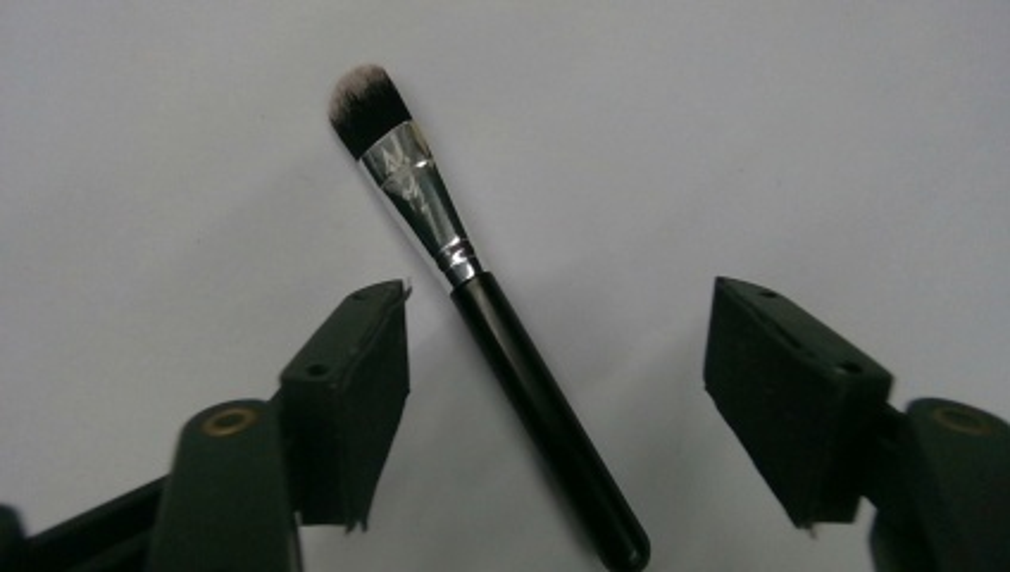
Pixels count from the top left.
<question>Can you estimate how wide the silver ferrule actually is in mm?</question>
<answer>14 millimetres.</answer>
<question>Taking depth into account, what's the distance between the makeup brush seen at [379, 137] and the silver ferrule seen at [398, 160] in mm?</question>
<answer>9 millimetres.</answer>
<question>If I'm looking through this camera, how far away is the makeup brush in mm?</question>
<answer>139 millimetres.</answer>
